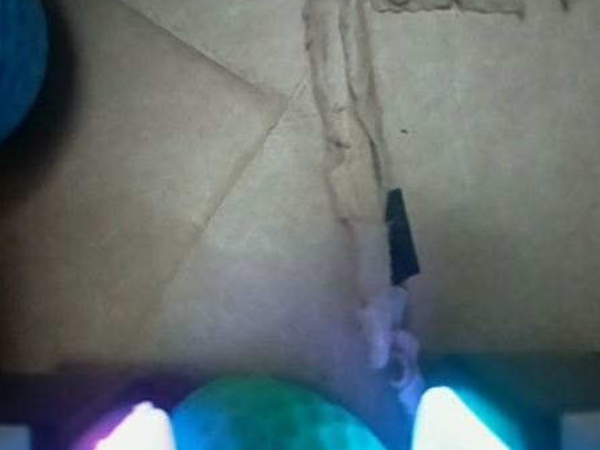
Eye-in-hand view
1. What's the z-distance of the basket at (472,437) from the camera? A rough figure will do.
The camera can't see the basket from here.
2. What's the as-the-crow-flies distance from the spot at pixel (287,380) to the spot at pixel (427,273)? A rough figure will do.
3 centimeters or so.
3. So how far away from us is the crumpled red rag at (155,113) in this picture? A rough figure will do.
I can't see the crumpled red rag here.
4. what is distance of the brown paper floor at (568,159) to the camera
A rough figure will do.
Roughly 7 centimeters from the viewpoint.
